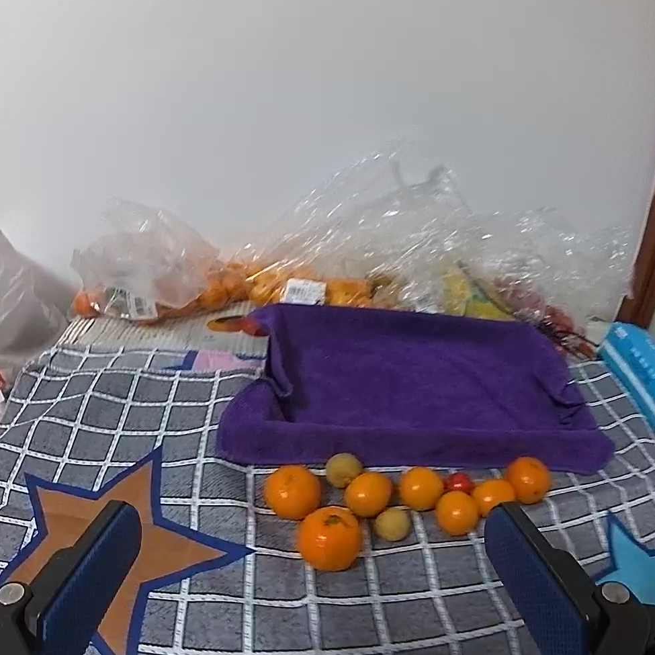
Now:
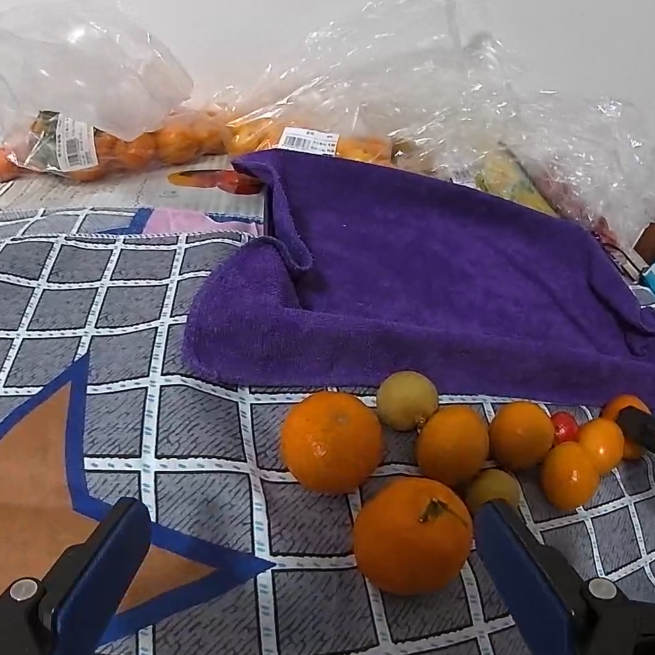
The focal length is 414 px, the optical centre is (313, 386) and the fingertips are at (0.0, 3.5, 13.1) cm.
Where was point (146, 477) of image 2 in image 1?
[193, 508]
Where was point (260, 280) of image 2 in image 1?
[256, 405]
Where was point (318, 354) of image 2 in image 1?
[289, 446]
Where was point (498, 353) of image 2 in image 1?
[410, 439]
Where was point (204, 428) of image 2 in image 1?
[225, 484]
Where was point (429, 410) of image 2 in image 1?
[353, 475]
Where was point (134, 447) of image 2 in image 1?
[188, 493]
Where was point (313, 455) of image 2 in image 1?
[279, 497]
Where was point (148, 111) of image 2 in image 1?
[189, 285]
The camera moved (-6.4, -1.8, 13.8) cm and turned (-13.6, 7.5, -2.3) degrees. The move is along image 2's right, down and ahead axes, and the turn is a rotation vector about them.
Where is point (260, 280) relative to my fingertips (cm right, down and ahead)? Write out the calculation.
Match in image 1: (256, 405)
Lens distortion: small
Corrected for the turn = (256, 405) rotated by (13.6, -7.5, 2.3) degrees = (199, 301)
Parallax in x = 199 - 260 = -61 px
Pixels from centre = 199 - 313 = -114 px
Depth = (focal length * move right - pixels from centre * move ahead) / parallax = (414 * (-6.4) - (-114) * 13.8) / (-61) = (-2649.6 - (-1573.2)) / (-61) = -1076.4 / (-61) = 17.6 cm
Right of the camera ~ -2.3 cm
Down from the camera ~ -4.7 cm
From the fingertips = (right, down, depth) - fingertips = (-2.3, -4.7, 17.6) - (0.0, 3.5, 13.1) = (-2.3, -8.2, 4.5) cm
If I closed now, would that point be between the fingertips? no
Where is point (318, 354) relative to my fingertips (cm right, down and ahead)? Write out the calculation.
Match in image 1: (289, 446)
Lens distortion: small
Corrected for the turn = (289, 446) rotated by (13.6, -7.5, 2.3) degrees = (234, 345)
Parallax in x = 234 - 318 = -84 px
Pixels from centre = 234 - 313 = -79 px
Depth = (focal length * move right - pixels from centre * move ahead) / parallax = (414 * (-6.4) - (-79) * 13.8) / (-84) = (-2649.6 - (-1090.2)) / (-84) = -1559.4 / (-84) = 18.6 cm
Right of the camera = (x - centre x) * depth / focal length = (318 - 313) * 18.6 / 414 = 0.2 cm
Down from the camera = (y - centre y) * depth / focal length = (354 - 386) * 18.6 / 414 = -1.4 cm
From the fingertips = (right, down, depth) - fingertips = (0.2, -1.4, 18.6) - (0.0, 3.5, 13.1) = (0.2, -4.9, 5.5) cm
If I closed now, would that point be between the fingertips? no
